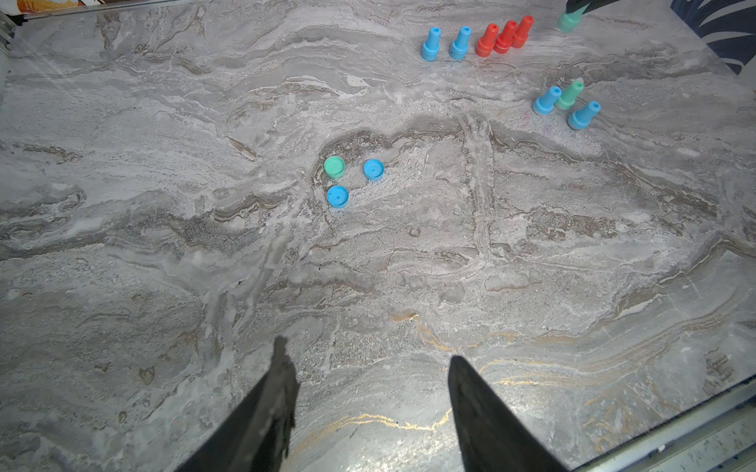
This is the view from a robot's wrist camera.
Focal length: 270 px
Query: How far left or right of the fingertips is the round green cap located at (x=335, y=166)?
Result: 1.8 in to the left
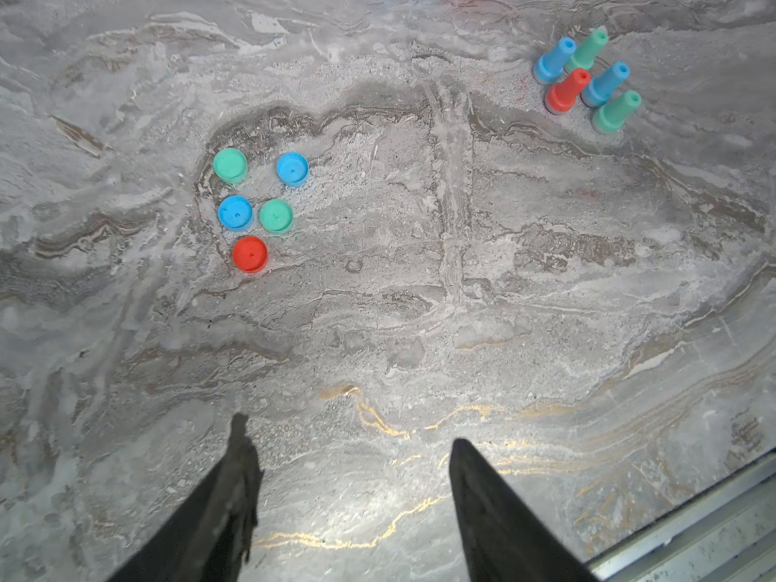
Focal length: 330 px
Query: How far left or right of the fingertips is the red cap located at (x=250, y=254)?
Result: 3.1 in to the left
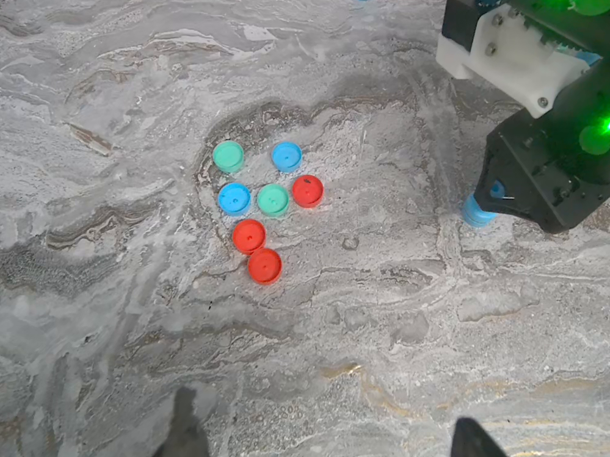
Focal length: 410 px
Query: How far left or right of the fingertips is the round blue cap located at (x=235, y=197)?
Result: 3.1 in to the left
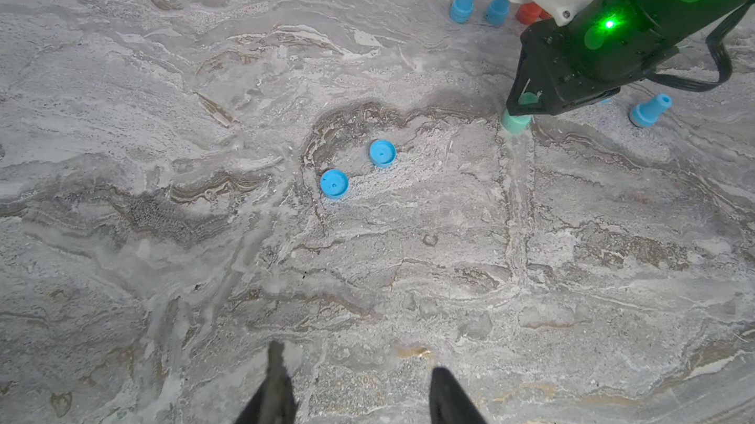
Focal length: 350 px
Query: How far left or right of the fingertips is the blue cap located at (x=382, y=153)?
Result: 0.8 in to the right
